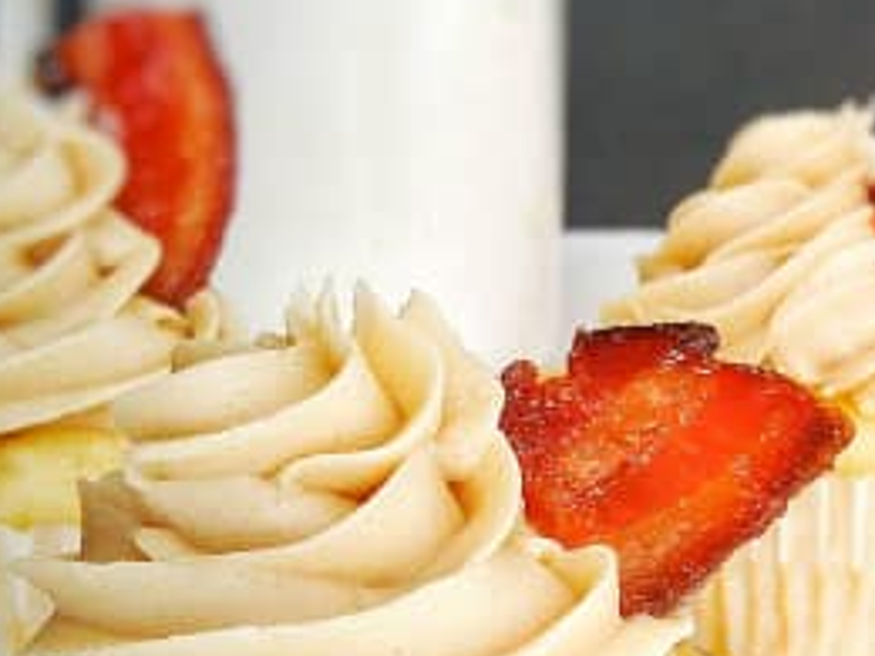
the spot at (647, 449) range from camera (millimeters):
314
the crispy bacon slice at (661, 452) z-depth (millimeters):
314
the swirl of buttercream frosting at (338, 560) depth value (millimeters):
298
